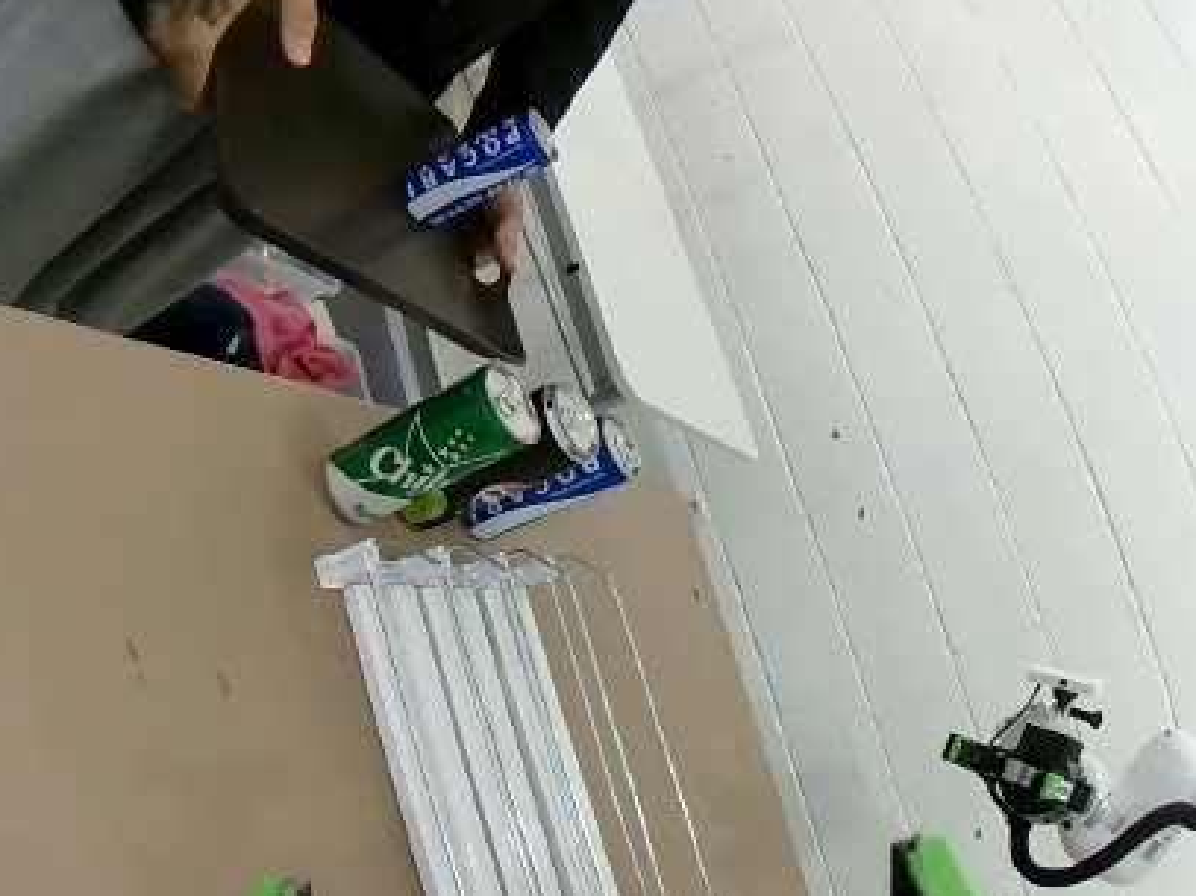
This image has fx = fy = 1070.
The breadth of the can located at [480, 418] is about 2 inches.
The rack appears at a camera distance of 28 inches.
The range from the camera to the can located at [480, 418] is 23 inches.
